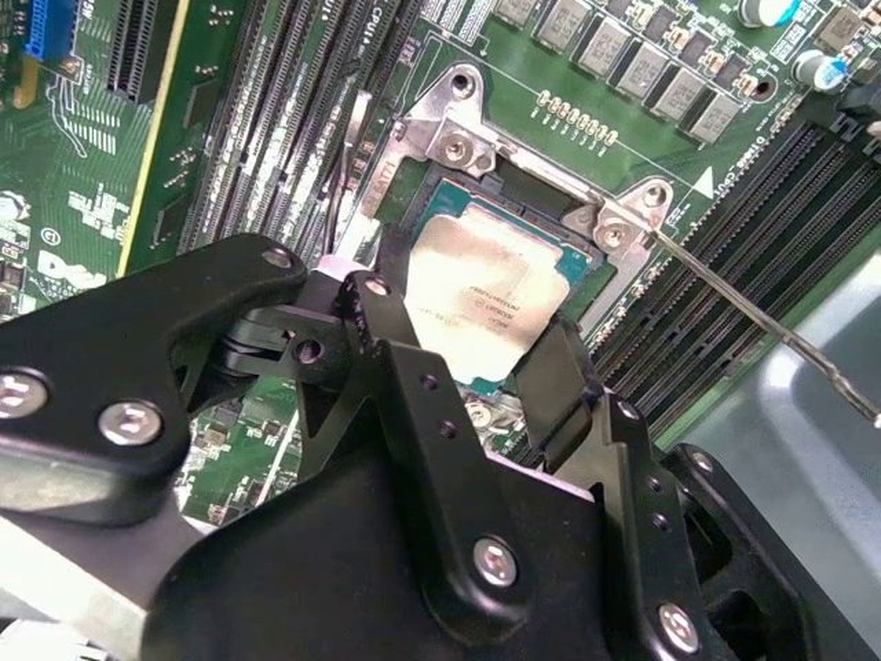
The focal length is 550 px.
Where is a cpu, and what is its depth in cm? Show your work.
Location: (490, 296)
Edges: (410, 253), (545, 328)
Apparent size = √((545 - 410)² + (328 - 253)²) = 154 px
True size ≈ 4.3 cm
Distance = focal length × true size / apparent size = 550 × 4.3 / 154 = 15.4 cm
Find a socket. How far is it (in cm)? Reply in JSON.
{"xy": [443, 131], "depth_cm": 13.1}
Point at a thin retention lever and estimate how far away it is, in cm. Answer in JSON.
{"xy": [744, 305], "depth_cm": 10.8}
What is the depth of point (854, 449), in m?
0.136
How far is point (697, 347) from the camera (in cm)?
16.3
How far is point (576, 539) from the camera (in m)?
0.081
